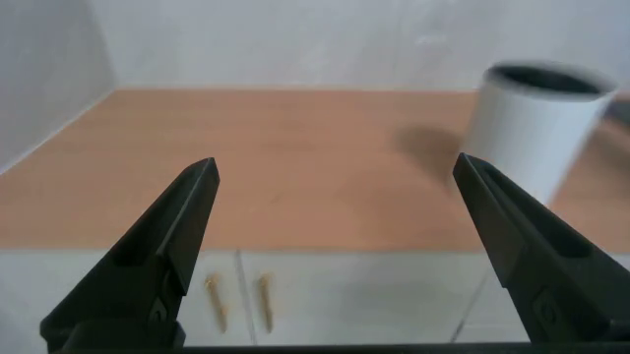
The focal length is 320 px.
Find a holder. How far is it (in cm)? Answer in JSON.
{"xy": [533, 124], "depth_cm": 41.1}
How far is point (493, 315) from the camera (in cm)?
63.1
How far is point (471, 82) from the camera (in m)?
0.947
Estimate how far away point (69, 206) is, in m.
0.501
